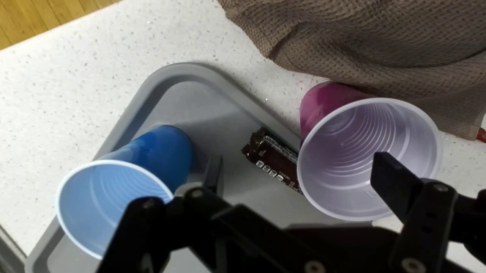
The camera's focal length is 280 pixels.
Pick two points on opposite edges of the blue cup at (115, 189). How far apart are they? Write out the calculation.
True size: about 13.6 cm
Opposite edges: (65, 232), (183, 132)
Size in pixels = sqrt((183 - 65)^2 + (232 - 132)^2) = 155 px
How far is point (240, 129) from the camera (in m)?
0.301
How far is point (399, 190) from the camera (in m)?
0.131
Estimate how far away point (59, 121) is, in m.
0.308
